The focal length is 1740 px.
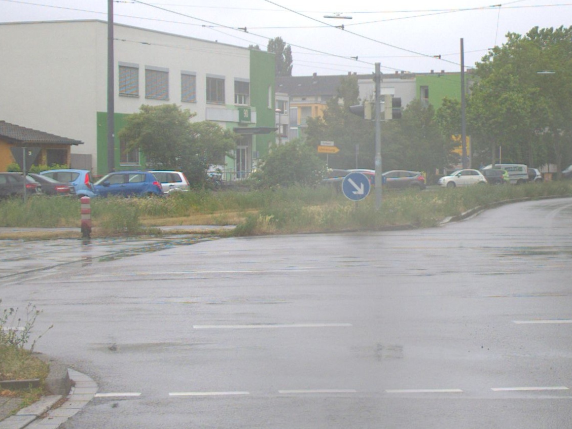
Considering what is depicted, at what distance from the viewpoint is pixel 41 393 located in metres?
10.8

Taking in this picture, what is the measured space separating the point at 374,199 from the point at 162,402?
25504 mm

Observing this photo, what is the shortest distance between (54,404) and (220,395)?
1057mm

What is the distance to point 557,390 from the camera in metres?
11.3

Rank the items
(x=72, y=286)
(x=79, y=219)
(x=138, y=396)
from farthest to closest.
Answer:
(x=79, y=219) > (x=72, y=286) > (x=138, y=396)

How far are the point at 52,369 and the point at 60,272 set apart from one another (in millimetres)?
11983

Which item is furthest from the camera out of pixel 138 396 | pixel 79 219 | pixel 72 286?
pixel 79 219

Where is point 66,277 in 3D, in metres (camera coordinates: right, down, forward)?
(-2.80, 0.79, 22.31)

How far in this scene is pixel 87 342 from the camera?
14.4 m

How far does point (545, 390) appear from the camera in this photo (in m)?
11.2

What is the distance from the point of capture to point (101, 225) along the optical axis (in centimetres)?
4141

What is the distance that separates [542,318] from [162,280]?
20.2ft

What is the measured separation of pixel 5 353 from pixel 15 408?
1.49 meters

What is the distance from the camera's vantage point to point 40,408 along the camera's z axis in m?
10.6

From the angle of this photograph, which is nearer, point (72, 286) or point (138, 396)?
point (138, 396)

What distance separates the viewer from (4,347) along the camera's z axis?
11883mm

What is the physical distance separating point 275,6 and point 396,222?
5.11 metres

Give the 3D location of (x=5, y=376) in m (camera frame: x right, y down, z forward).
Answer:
(-1.75, 1.00, 10.93)

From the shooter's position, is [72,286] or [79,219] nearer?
[72,286]

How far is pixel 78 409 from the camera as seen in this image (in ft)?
34.2

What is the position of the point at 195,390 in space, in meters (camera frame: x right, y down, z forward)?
(-0.59, 1.14, 11.37)

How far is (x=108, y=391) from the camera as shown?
445 inches
